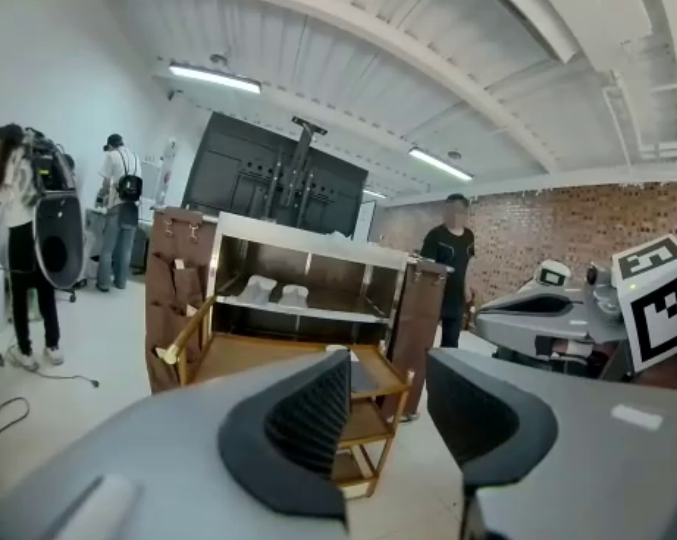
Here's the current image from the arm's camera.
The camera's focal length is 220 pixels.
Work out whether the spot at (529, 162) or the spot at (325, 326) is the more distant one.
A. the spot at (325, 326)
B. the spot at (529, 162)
B. the spot at (529, 162)
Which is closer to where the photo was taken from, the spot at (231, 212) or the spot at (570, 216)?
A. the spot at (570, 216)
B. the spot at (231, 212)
B. the spot at (231, 212)
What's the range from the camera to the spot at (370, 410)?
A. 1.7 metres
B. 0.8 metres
B. 0.8 metres
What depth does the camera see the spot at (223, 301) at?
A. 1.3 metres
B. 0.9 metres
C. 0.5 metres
B. 0.9 metres
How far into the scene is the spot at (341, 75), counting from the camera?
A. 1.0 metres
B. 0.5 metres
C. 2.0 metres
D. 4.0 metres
C. 2.0 metres
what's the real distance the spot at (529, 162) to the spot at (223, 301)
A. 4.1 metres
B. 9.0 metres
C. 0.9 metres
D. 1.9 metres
A. 4.1 metres
